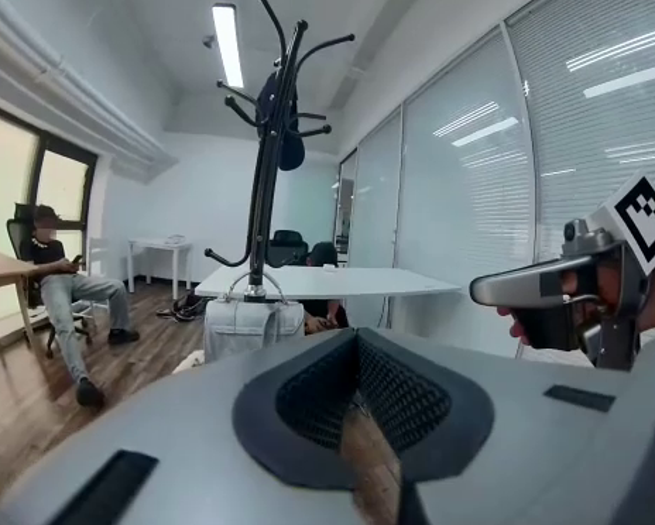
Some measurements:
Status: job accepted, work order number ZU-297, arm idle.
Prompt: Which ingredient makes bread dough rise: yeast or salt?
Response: Yeast

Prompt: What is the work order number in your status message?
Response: The work order number is ZU-297.

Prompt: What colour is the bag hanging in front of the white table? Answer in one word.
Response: Grey

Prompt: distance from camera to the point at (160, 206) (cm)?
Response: 304

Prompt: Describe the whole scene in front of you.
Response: You are in a bright office with white walls, a wood-look floor and glass partitions with blinds. A black coat stand with a bag and a dark cap on it stands near a white table, and a person in a cap sits on a chair to the left. On the right, someone's hand holds a gripper device with a black-and-white marker on it.

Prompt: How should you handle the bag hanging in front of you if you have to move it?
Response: Lift it gently by its handle and keep it upright so nothing spills out.

